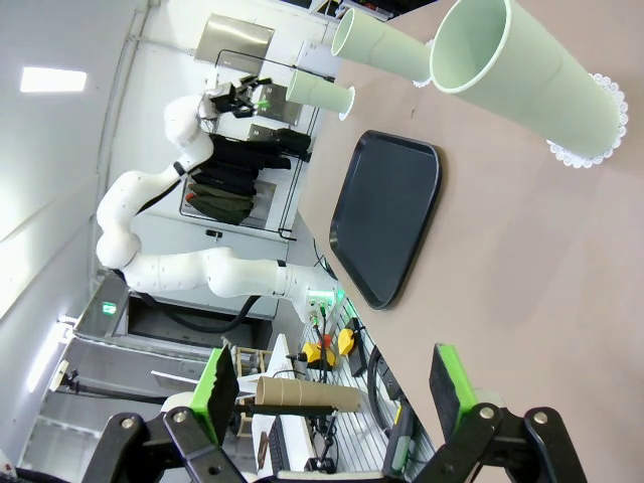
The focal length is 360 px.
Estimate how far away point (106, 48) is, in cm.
270.9
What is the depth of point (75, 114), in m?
2.564
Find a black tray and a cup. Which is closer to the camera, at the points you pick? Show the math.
Black tray: at (392, 181), depth ≈ 60.1 cm
Cup: at (495, 57), depth ≈ 17.3 cm
Compare the depths: 17.3 < 60.1
Closer to the camera: cup
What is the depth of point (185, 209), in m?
4.216
